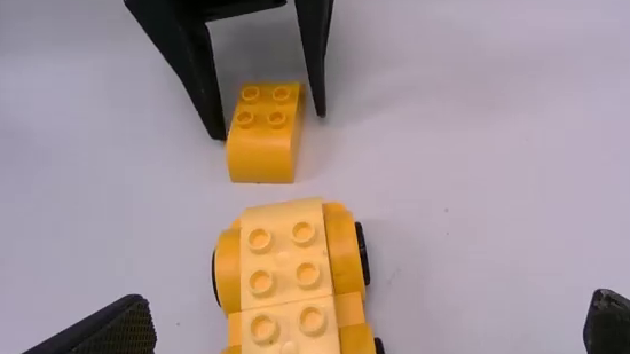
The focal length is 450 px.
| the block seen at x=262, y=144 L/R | left |
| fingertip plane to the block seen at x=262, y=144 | 12.6 cm |
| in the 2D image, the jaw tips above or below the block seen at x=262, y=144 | below |
